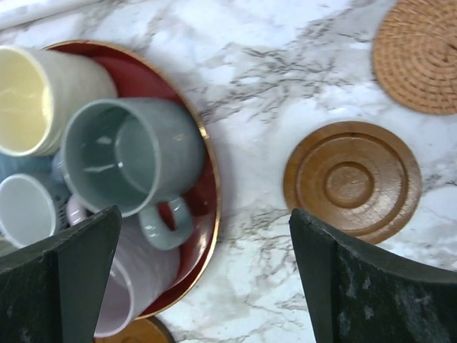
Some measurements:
Question: State the lateral offset of the woven coaster located at <415, 43> with respect to the gripper tips. Use inches. Number only. Count right as positive.
Answer: 6.2

Question: If the hand keeps moving straight where it points, how far until the fingertips are level with the woven coaster located at <415, 43>? Use inches. Number only.
Answer: 5.4

